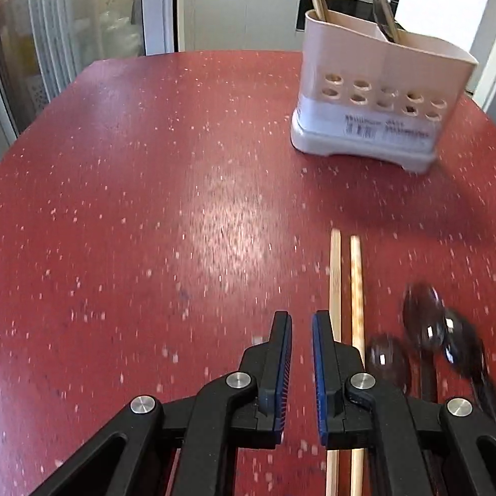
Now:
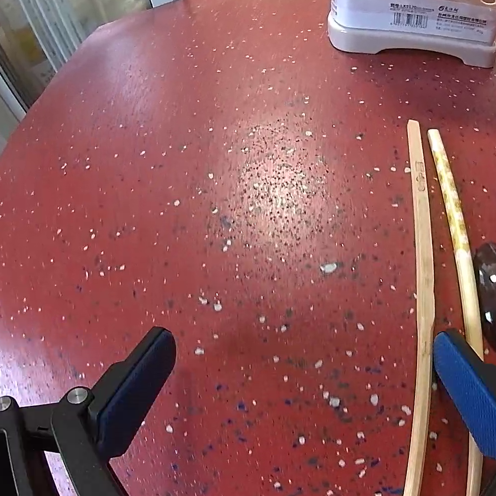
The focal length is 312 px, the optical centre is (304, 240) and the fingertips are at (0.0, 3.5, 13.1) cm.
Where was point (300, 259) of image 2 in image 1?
[237, 332]
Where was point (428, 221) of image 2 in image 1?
[337, 313]
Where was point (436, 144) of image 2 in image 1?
[354, 251]
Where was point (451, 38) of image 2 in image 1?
[395, 148]
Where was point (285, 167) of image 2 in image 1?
[234, 259]
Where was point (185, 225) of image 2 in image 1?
[154, 292]
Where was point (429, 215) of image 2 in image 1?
[339, 308]
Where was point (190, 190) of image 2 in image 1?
[160, 264]
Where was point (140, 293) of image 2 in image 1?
[116, 340]
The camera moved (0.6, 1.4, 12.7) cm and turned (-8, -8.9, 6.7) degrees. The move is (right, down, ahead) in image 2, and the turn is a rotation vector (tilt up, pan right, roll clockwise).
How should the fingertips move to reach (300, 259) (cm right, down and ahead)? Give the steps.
In image 1: (237, 332)
Lens distortion: too large to triangulate
Estimated depth ~ 14.5 cm
Right of the camera = (x - centre x) * depth / focal length = (300 - 304) * 14.5 / 312 = -0.2 cm
Down from the camera = (y - centre y) * depth / focal length = (259 - 240) * 14.5 / 312 = 0.9 cm
Offset = (right, down, depth) - fingertips = (-0.2, 0.9, 14.5) - (0.0, 3.5, 13.1) = (-0.2, -2.6, 1.4) cm
Would closing now pinch that exact spot? no
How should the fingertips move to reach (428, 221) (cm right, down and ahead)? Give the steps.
In image 1: (337, 313)
Lens distortion: too large to triangulate
Estimated depth ~ 14.1 cm
Right of the camera ~ 5.9 cm
Down from the camera ~ -0.9 cm
Offset = (right, down, depth) - fingertips = (5.9, -0.9, 14.1) - (0.0, 3.5, 13.1) = (5.9, -4.4, 1.0) cm
Would closing now pinch that exact spot? no
